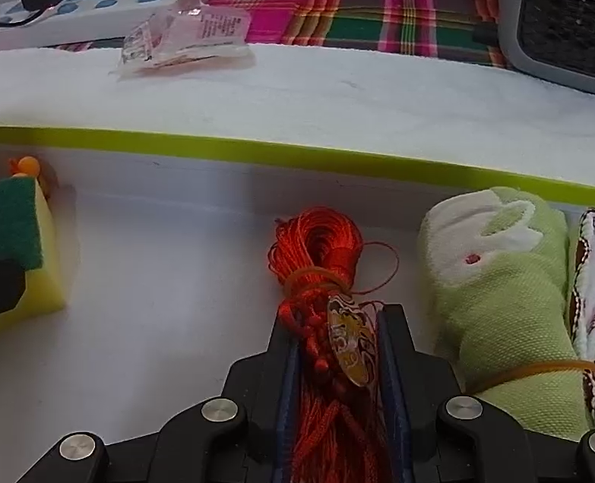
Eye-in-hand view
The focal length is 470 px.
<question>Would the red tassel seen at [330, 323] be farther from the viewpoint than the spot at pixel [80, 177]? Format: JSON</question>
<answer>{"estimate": false}</answer>
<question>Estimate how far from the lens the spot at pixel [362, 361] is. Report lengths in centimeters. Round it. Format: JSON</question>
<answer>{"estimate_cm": 11}</answer>
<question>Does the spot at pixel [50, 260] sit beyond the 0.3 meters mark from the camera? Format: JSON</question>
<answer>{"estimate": false}</answer>
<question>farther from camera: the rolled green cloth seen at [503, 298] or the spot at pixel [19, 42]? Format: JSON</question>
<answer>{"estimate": "spot at pixel [19, 42]"}</answer>
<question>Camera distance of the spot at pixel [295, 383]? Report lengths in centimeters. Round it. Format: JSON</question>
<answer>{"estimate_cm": 10}</answer>
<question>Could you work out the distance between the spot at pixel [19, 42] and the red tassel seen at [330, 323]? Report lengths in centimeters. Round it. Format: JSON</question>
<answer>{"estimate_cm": 39}</answer>
